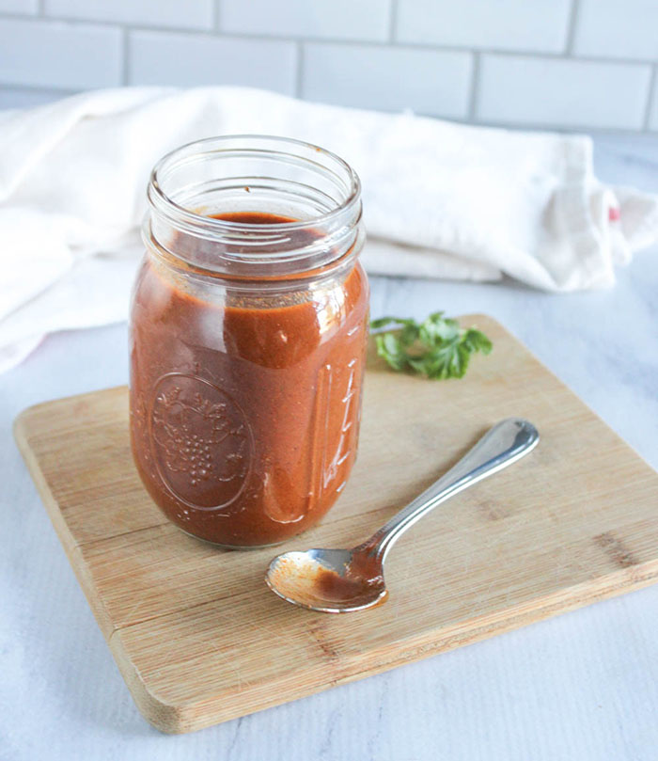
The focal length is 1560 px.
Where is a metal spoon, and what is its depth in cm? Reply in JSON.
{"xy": [368, 557], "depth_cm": 53.9}
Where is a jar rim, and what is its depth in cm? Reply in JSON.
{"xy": [232, 225], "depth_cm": 48.5}
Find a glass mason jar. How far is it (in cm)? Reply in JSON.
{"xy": [248, 339], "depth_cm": 49.8}
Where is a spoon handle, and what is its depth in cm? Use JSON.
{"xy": [461, 478], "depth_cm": 58.0}
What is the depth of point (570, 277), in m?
0.745
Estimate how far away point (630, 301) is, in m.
0.753
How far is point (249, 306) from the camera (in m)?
0.497
